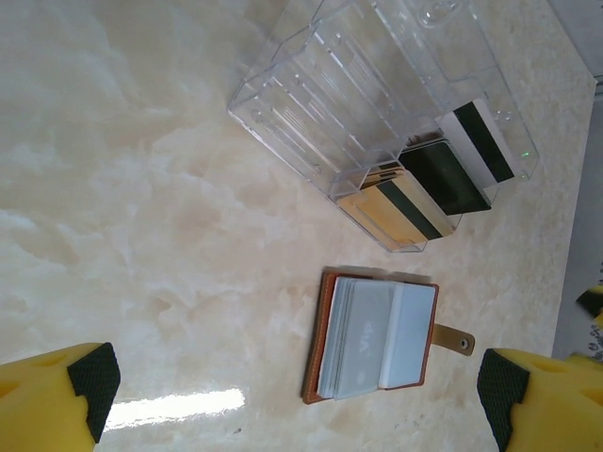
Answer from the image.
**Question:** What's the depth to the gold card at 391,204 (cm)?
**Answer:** 27.9

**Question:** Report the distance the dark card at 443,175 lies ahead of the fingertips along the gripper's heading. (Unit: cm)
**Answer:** 18.8

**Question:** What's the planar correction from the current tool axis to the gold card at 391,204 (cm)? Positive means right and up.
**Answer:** [+7.0, -3.4]

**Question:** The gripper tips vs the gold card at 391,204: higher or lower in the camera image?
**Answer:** lower

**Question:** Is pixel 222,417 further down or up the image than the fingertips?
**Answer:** down

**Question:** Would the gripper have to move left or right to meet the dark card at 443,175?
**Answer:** right

